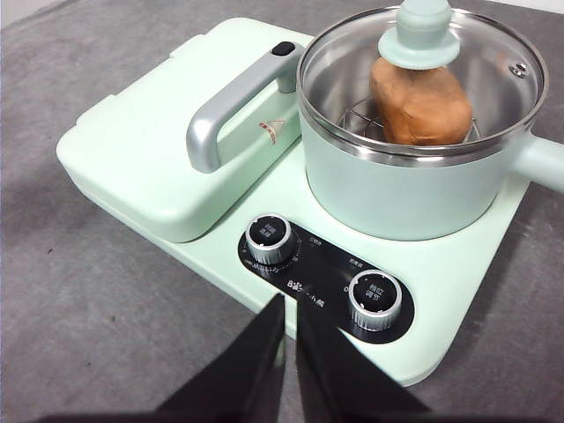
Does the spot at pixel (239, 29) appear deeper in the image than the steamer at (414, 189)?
Yes.
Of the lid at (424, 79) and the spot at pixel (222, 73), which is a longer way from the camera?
The spot at pixel (222, 73).
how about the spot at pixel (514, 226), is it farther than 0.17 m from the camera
Yes.
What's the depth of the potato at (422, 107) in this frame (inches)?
10.2 in.
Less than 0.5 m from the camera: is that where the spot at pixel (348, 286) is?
Yes.
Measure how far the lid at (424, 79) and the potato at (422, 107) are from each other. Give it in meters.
0.022 m.
